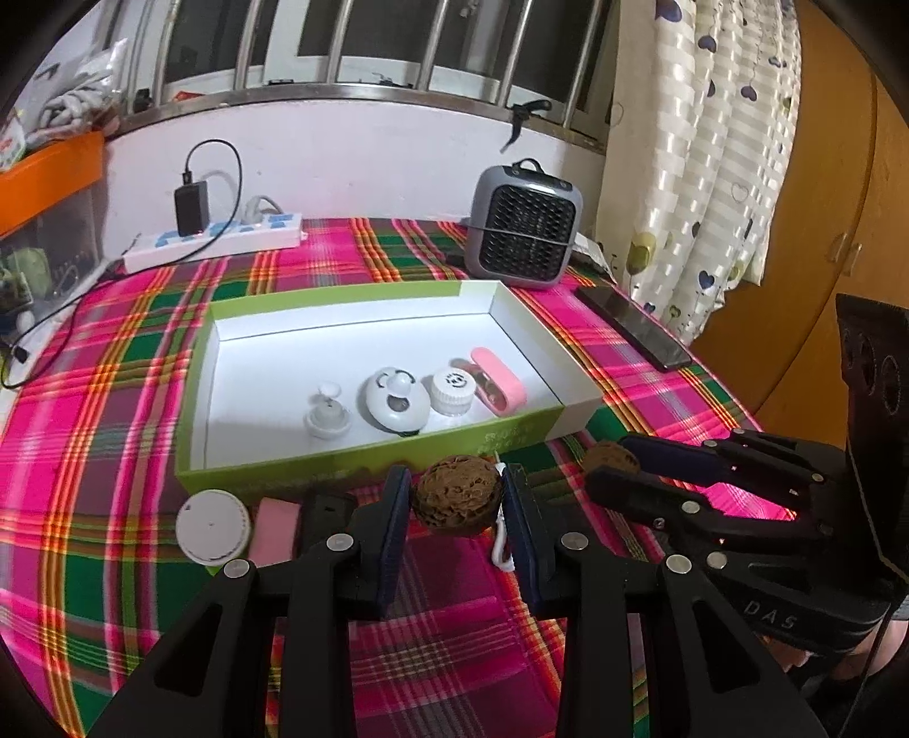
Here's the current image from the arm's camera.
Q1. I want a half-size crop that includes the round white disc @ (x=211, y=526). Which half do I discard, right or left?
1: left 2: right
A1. 2

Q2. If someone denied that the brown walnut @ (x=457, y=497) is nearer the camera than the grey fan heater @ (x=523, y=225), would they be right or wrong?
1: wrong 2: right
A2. 1

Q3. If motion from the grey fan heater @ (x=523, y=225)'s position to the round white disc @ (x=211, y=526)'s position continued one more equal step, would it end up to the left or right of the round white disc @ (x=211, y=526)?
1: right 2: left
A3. 2

